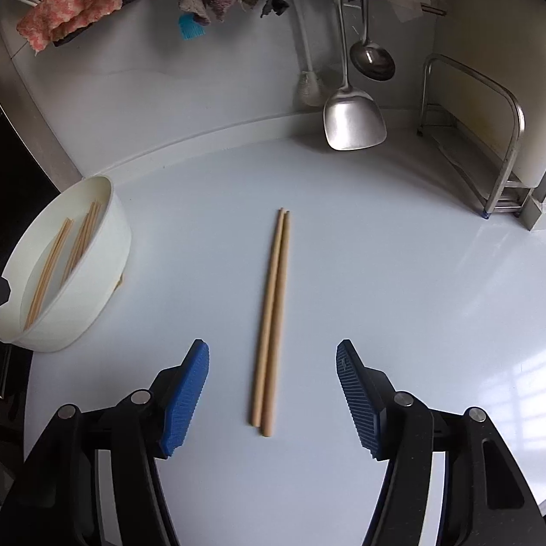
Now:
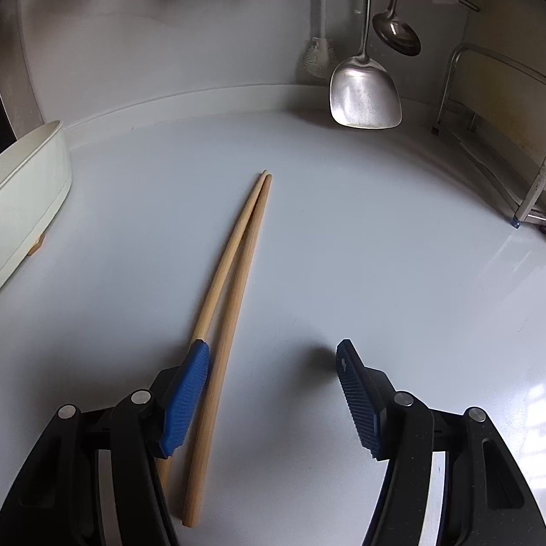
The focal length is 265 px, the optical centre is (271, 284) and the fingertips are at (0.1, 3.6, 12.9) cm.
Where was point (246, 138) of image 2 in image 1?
[264, 173]
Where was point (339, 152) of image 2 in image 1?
[339, 174]
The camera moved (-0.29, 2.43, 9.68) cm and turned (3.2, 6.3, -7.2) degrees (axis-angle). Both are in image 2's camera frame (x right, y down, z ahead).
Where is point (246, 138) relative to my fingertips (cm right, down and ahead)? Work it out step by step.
In image 1: (264, 173)
Lens distortion: too large to triangulate
Estimated depth: about 26.2 cm
Right of the camera: about -2.8 cm
Down from the camera: about -16.3 cm
From the fingertips = (right, down, depth) - fingertips = (-2.8, -16.3, 26.2) - (0.1, 3.6, 12.9) = (-2.9, -19.9, 13.3) cm
Between the fingers? no
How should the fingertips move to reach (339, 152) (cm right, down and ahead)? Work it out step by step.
In image 1: (339, 174)
Lens distortion: too large to triangulate
Estimated depth: about 24.1 cm
Right of the camera: about 6.9 cm
Down from the camera: about -13.5 cm
From the fingertips = (right, down, depth) - fingertips = (6.9, -13.5, 24.1) - (0.1, 3.6, 12.9) = (6.8, -17.1, 11.2) cm
Between the fingers? no
